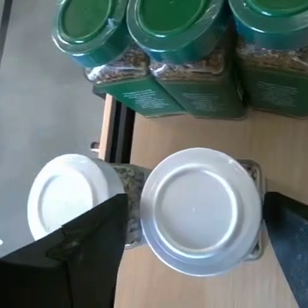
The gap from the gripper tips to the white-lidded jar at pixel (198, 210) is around 0.6 inches.
